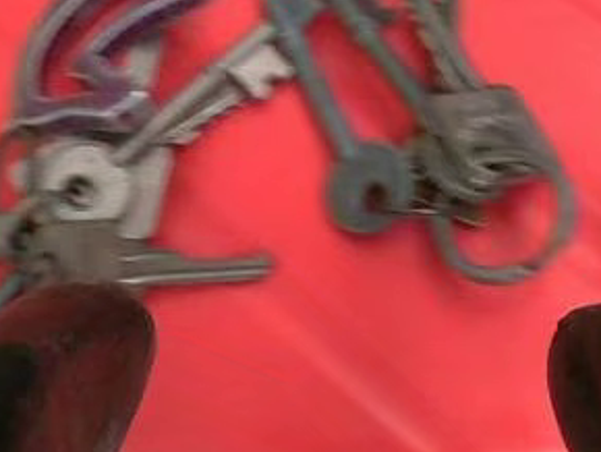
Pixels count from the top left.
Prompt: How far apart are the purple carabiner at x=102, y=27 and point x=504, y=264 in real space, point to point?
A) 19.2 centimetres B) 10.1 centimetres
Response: B) 10.1 centimetres

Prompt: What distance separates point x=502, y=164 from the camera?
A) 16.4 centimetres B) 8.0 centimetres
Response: A) 16.4 centimetres

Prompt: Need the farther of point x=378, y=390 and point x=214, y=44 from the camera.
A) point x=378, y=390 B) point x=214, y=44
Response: B) point x=214, y=44

